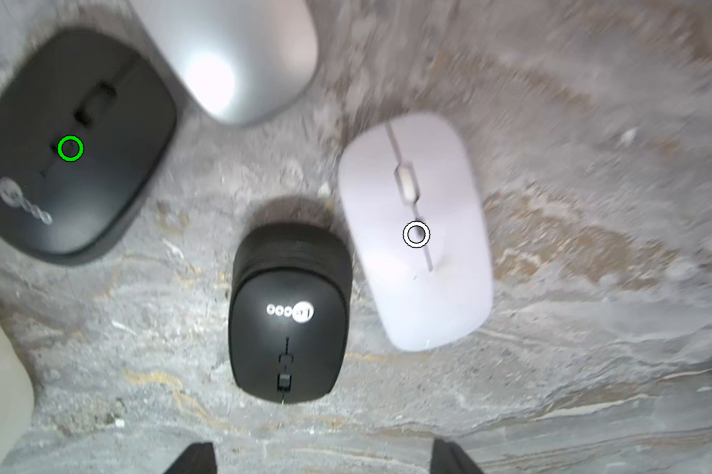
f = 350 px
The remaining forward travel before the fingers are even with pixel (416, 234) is 8.0cm.
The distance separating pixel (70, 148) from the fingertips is 14.1cm.
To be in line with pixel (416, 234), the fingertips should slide 3.8cm right.
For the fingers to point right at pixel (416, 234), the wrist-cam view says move up.
